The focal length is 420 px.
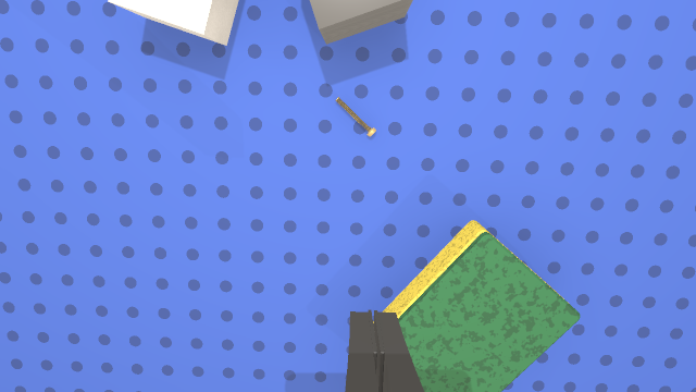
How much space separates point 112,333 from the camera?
0.233 meters

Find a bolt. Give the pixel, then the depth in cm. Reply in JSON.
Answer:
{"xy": [356, 118], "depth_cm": 20.3}

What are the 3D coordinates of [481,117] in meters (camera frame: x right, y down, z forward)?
(0.064, -0.038, 0.205)

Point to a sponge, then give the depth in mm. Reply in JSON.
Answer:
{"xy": [477, 316], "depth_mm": 196}

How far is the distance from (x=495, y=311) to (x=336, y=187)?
0.095 meters

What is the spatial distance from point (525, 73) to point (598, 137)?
0.048 meters

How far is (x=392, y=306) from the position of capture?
8.61 inches

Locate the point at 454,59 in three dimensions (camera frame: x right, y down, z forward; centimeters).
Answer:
(5.0, -6.4, 20.0)

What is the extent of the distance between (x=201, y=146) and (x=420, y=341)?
142mm

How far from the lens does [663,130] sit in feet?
0.670

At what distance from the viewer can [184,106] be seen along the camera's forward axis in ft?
0.682

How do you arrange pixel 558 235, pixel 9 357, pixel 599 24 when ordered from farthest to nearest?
pixel 9 357, pixel 558 235, pixel 599 24

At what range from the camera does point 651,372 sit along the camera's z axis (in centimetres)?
23.0

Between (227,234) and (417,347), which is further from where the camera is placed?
(227,234)

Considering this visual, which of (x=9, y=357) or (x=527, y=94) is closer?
(x=527, y=94)

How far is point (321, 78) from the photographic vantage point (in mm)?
204

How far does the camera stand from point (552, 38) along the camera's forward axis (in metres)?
0.197

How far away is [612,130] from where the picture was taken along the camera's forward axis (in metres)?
0.205

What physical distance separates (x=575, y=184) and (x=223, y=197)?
17.7cm
